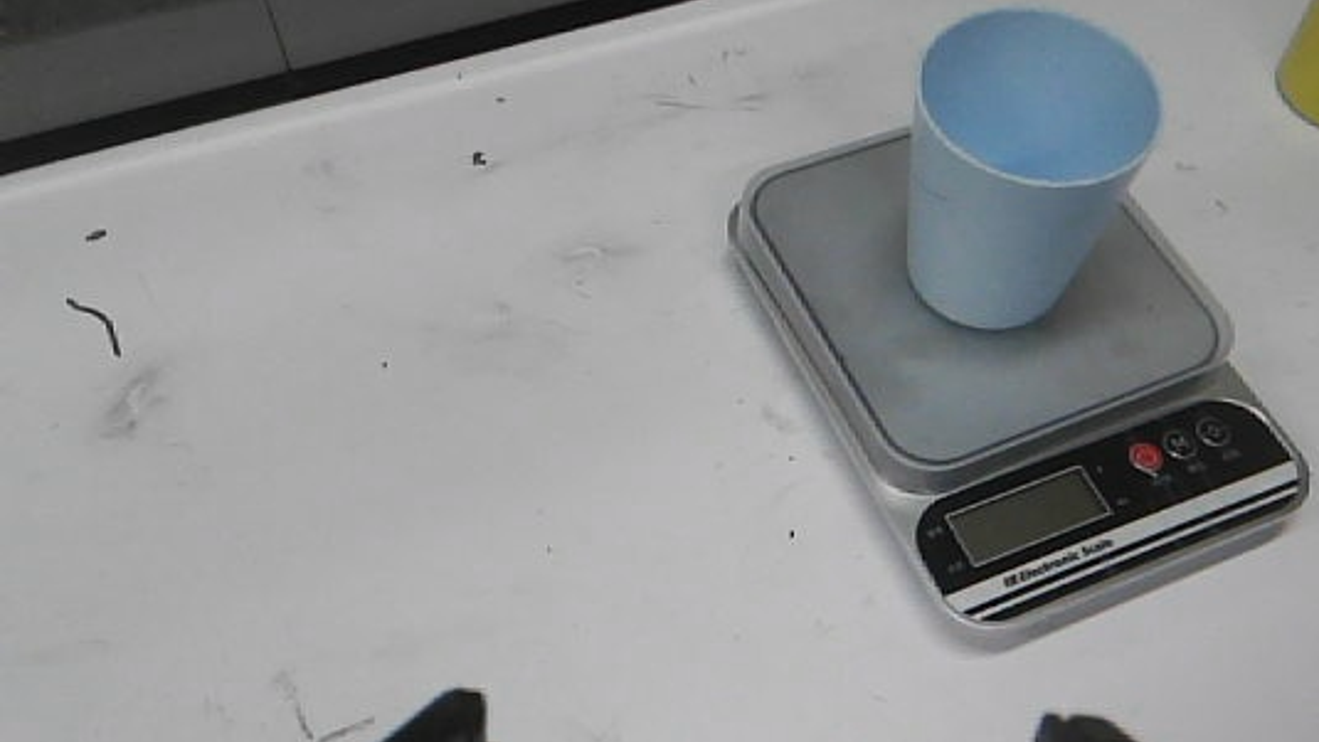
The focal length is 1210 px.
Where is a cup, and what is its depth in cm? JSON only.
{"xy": [1039, 114], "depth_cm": 40.0}
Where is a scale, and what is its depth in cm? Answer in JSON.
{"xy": [1061, 464], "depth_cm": 41.6}
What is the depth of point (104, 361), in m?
0.438
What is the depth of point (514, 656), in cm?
39.0
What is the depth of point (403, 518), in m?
0.413
